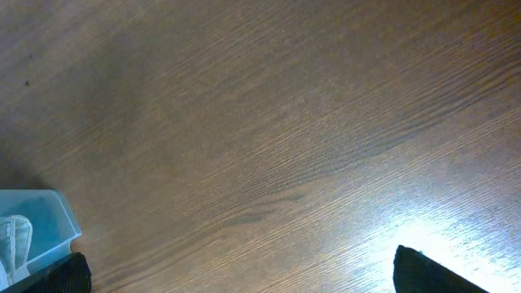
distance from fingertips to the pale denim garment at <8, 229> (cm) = 27.5
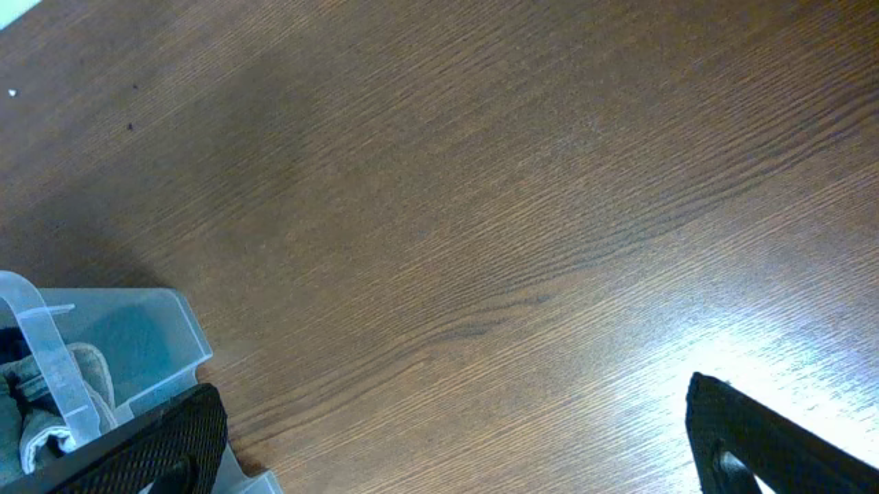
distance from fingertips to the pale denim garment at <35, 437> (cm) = 27.0
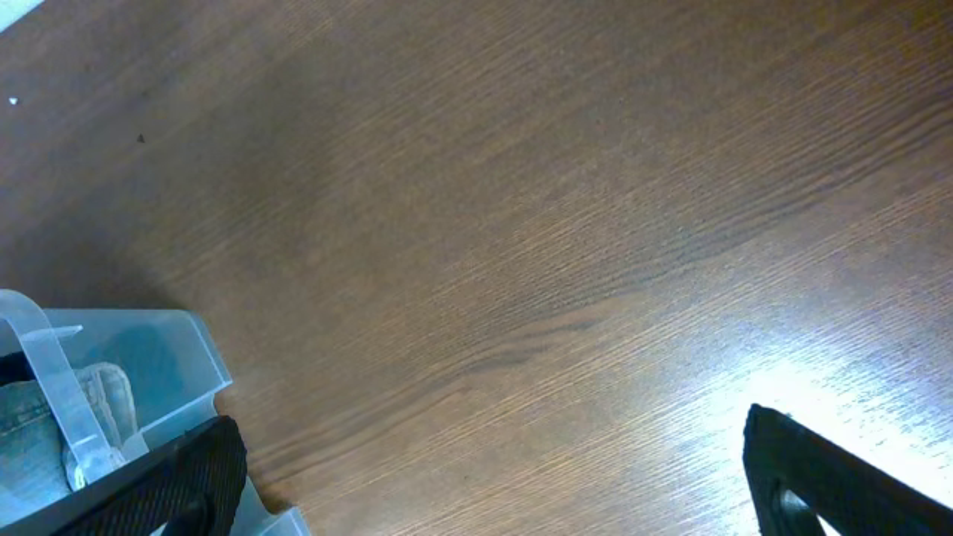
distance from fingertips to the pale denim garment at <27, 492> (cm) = 28.3
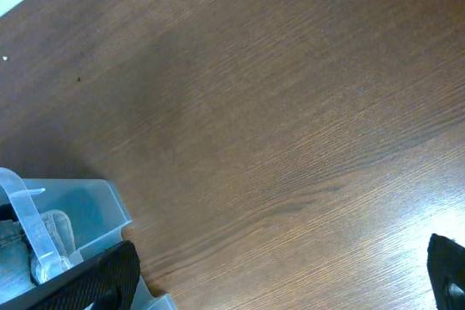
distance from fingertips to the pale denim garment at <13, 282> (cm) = 28.2
